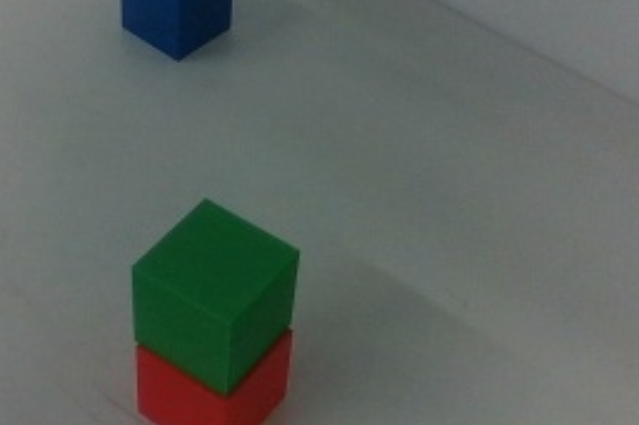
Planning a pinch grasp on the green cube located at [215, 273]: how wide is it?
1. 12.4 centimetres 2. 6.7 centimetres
2.
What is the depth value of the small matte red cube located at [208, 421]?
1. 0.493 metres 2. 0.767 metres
1.
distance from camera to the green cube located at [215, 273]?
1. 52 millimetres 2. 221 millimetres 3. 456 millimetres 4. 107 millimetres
3.
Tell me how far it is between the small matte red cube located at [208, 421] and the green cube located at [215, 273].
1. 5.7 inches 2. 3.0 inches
2.
